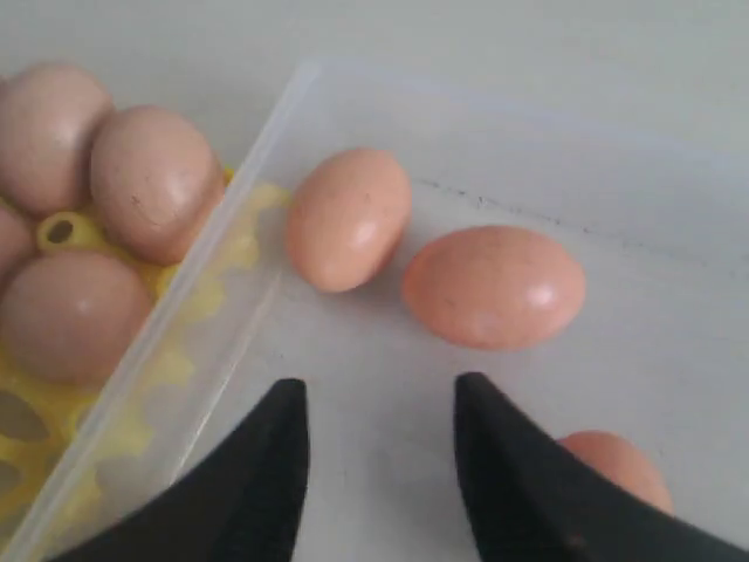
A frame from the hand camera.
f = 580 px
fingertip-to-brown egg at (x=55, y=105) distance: 0.149 m.
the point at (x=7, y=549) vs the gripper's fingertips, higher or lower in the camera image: Lower.
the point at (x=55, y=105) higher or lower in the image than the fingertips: Higher.
